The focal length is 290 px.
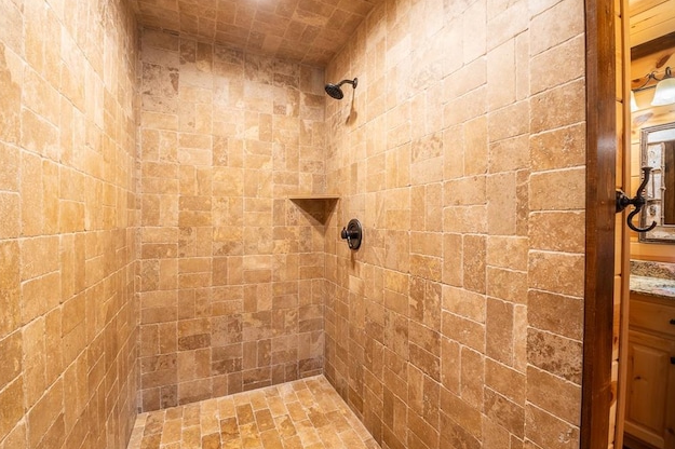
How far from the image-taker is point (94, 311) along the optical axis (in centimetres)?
124

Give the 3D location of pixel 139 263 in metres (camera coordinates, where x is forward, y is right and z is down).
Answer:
(2.04, -1.38, 0.28)

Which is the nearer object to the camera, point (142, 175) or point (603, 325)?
point (603, 325)

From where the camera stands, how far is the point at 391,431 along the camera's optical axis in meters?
1.65

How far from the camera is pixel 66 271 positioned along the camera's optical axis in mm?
998

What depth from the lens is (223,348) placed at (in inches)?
88.6

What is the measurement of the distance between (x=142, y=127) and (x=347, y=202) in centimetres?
151

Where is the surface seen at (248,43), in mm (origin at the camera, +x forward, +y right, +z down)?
(2187, -662, -1348)

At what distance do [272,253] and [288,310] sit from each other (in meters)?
0.50

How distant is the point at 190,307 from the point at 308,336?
97cm

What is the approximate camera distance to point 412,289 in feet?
4.91

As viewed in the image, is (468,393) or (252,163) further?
(252,163)

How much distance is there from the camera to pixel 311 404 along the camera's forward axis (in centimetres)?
217

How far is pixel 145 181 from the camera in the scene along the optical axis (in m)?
2.03

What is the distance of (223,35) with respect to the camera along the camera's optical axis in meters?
2.09

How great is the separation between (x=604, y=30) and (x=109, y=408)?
2.39 meters

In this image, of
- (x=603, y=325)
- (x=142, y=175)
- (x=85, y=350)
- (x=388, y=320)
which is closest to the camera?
(x=603, y=325)

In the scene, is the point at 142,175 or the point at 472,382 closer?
the point at 472,382

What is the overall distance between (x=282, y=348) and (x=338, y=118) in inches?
75.4

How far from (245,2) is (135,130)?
3.55 feet

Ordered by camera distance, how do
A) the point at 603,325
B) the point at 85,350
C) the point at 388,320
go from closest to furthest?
the point at 603,325
the point at 85,350
the point at 388,320

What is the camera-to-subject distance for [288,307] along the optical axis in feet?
8.05

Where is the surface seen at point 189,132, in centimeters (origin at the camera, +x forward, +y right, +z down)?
(214, -108, -67)
